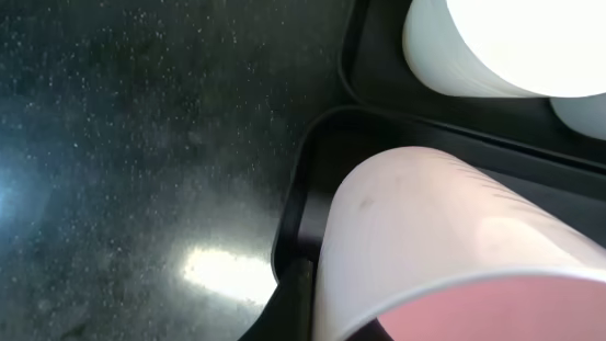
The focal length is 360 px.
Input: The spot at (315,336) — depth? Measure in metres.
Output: The camera is 0.066 m from the spot at (315,336).
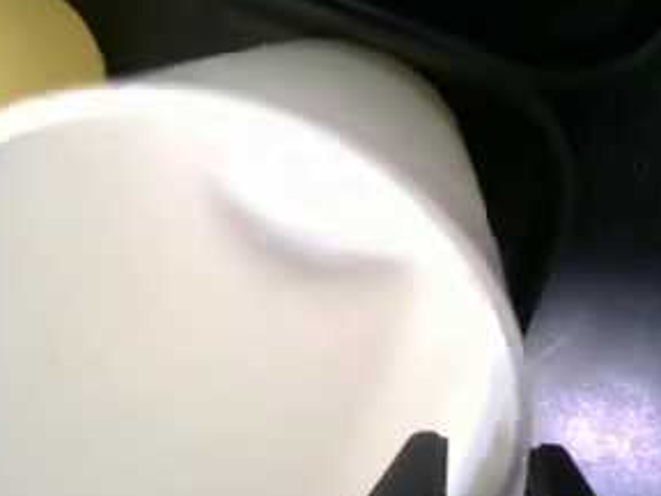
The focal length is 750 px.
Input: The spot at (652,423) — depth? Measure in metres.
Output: The camera is 0.161 m from the spot at (652,423).
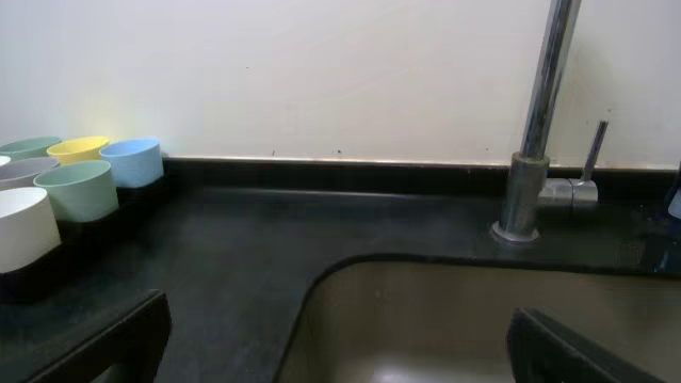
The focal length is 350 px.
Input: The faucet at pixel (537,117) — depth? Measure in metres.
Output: The camera is 0.348 m from the faucet at pixel (537,117).
